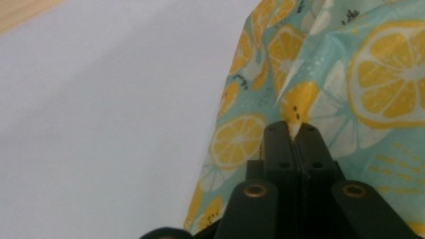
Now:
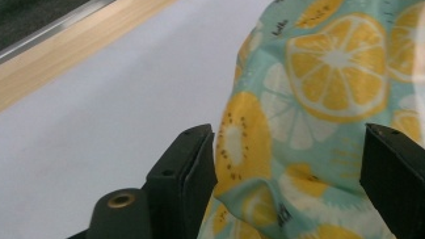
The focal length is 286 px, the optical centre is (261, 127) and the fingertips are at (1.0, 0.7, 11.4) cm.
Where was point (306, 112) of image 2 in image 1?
[358, 121]
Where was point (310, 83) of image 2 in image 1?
[375, 95]
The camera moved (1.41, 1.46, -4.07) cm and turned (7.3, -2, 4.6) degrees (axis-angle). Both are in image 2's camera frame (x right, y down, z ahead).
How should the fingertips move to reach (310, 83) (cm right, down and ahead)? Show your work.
Match in image 1: (375, 95)
Lens distortion: small
With the camera's turn undone = (375, 95) rotated by (-7.3, 2, -4.6) degrees = (384, 122)
Shift in x = 384 - 310 = 74 px
Pixels from centre = 384 - 261 = 123 px
Depth = (focal length * move right - pixels from centre * move ahead) / shift = (286 * 1.41 - 123 * (-4.07)) / 74 = (403.26 - (-500.61)) / 74 = 903.87 / 74 = 12.2 cm
Right of the camera = (x - centre x) * depth / focal length = (310 - 261) * 12.2 / 286 = 2.1 cm
Down from the camera = (y - centre y) * depth / focal length = (83 - 127) * 12.2 / 286 = -1.9 cm
Offset = (right, down, depth) - fingertips = (2.1, -1.9, 12.2) - (1.0, 0.7, 11.4) = (1.1, -2.6, 0.8) cm
Between the fingers? no
